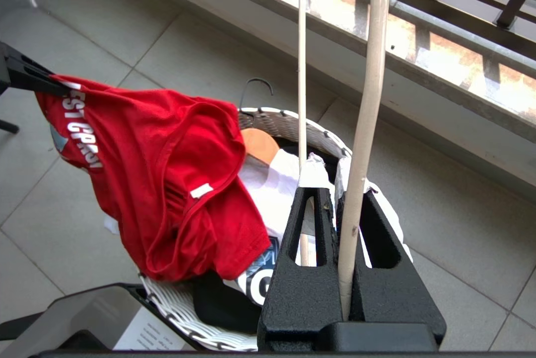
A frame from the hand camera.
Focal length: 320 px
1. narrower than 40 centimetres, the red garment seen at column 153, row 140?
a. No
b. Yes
b. Yes
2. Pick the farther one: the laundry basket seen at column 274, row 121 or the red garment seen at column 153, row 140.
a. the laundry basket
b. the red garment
a. the laundry basket
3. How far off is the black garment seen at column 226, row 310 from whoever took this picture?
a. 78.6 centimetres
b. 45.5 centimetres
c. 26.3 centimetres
b. 45.5 centimetres
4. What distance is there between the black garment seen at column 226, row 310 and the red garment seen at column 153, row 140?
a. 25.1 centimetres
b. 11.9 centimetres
a. 25.1 centimetres
